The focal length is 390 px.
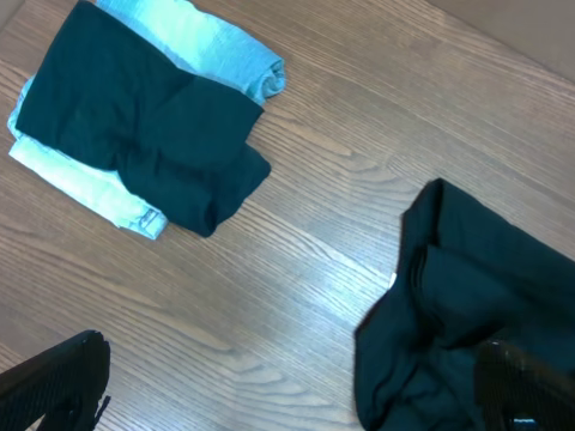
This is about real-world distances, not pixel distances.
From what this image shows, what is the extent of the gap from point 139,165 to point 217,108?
0.347ft

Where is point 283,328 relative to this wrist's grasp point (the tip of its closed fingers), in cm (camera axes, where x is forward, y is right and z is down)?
(36.7, -0.6, 10.1)

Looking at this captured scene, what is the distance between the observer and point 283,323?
0.46 meters

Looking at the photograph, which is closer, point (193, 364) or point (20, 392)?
point (20, 392)

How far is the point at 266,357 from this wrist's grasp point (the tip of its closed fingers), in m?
0.39

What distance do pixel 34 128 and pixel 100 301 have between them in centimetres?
20.3

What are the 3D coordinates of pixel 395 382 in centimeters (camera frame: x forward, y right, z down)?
(45.7, 12.8, 19.8)

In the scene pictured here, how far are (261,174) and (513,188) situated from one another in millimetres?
334

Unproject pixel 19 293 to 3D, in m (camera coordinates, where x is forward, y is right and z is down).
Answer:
(0.452, -0.310, 0.091)

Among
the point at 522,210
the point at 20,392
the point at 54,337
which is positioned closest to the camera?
the point at 20,392

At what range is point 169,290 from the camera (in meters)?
0.46

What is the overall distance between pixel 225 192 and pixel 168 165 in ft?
0.23

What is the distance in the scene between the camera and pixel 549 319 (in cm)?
48.0

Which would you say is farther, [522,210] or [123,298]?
[522,210]

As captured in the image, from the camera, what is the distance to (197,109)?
1.434ft

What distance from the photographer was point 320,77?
0.52 m

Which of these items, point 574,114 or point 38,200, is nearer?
point 38,200

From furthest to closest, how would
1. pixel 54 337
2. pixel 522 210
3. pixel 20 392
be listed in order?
pixel 522 210
pixel 54 337
pixel 20 392

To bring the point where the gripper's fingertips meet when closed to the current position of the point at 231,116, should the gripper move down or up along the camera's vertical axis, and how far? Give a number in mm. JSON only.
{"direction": "up", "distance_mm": 145}

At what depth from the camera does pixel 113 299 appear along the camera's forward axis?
0.46 meters

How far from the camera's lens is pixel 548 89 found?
53.7cm

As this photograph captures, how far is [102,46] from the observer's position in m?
0.43

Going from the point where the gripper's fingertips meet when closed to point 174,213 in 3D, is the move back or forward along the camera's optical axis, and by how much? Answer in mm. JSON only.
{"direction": "forward", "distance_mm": 318}

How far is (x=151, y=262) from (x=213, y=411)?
18.6 centimetres

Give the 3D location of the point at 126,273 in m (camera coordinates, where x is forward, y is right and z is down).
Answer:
(0.462, -0.191, 0.069)

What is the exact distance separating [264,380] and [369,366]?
0.12 m

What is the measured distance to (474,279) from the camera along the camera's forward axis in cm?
48.2
